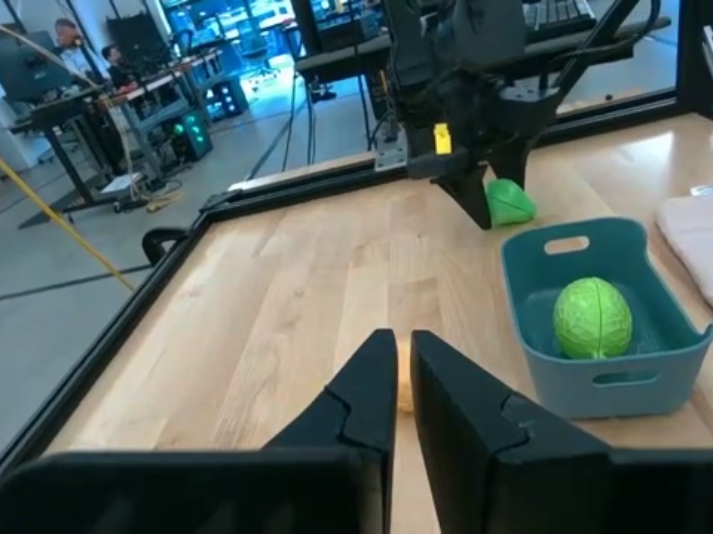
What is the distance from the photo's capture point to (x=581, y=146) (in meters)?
0.650

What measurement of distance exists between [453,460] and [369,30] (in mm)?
1209

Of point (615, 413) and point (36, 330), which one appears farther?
point (36, 330)

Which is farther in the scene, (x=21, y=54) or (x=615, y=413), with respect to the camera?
(x=21, y=54)

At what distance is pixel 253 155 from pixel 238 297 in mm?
3791

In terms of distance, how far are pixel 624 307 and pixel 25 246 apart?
474.5 cm

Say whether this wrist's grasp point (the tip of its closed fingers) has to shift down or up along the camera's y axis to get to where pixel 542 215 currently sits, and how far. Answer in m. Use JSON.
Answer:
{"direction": "up", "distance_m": 0.075}

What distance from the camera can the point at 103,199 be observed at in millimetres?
3923

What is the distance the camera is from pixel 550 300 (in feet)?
1.274

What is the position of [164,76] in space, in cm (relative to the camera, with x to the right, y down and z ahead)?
(-170.1, -168.8, 426.7)

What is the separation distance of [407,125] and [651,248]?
0.383m

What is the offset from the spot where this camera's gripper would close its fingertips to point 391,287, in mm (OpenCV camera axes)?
(24, 0, 374)

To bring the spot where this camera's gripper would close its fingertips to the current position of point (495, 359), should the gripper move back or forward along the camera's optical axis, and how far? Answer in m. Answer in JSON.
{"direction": "forward", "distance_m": 0.247}

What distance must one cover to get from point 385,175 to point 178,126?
4.197 meters

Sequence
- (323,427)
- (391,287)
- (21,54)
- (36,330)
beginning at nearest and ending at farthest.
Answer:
1. (323,427)
2. (391,287)
3. (36,330)
4. (21,54)

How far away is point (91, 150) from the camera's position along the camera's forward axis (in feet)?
13.137

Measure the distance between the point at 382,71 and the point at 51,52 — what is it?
3.595 meters

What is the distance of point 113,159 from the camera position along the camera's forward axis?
161.45 inches

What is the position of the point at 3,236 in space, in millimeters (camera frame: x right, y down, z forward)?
(-3314, -284, 4514)

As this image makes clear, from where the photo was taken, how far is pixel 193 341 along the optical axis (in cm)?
49.7

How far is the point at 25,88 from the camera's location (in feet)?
11.995

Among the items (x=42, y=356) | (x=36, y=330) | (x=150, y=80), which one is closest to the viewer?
(x=42, y=356)

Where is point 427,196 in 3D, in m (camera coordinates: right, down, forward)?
(0.095, -0.094, 0.645)

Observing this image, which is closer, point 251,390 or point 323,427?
point 323,427

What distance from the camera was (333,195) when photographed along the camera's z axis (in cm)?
74.6

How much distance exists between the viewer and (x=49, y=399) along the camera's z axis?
1.479 feet

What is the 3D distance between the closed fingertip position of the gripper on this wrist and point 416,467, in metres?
0.215
